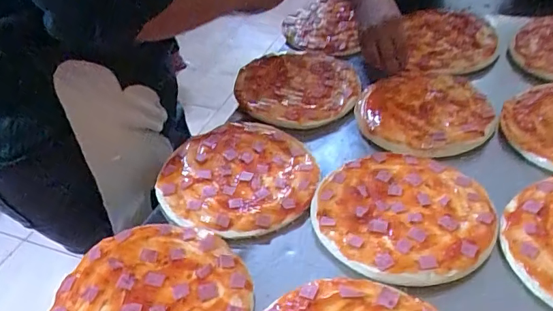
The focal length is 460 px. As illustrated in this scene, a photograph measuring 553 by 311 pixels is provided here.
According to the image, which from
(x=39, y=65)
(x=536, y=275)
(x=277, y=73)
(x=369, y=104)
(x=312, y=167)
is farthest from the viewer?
(x=277, y=73)

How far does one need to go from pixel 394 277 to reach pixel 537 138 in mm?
319

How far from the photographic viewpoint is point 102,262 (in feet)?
1.598

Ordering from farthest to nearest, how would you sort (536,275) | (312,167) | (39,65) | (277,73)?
1. (277,73)
2. (312,167)
3. (39,65)
4. (536,275)

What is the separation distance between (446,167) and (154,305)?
1.304ft

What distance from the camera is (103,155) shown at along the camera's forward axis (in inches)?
24.08

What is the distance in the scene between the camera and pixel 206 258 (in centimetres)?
49.9

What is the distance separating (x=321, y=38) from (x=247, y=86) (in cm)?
21.2

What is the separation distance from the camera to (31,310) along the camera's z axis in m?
1.567

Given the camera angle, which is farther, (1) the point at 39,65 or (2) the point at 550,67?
(2) the point at 550,67

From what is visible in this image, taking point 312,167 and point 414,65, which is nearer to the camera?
point 312,167

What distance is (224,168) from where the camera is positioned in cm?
61.6

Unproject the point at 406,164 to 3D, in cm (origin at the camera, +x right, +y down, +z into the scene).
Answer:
(17.2, 1.1, 60.7)

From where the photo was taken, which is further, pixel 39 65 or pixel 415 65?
pixel 415 65

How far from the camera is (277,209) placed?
0.556m

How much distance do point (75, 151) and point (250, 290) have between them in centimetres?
30.0

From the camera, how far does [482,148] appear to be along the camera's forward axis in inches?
25.01

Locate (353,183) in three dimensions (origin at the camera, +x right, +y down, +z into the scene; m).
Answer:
(0.097, 0.035, 0.578)

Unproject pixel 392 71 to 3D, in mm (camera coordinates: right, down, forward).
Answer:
(188, -136, 748)

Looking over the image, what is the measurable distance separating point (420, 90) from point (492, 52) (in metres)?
0.200

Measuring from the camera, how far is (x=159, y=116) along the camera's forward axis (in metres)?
0.680

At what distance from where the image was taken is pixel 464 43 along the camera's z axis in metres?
0.850

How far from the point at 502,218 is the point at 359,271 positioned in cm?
17.9
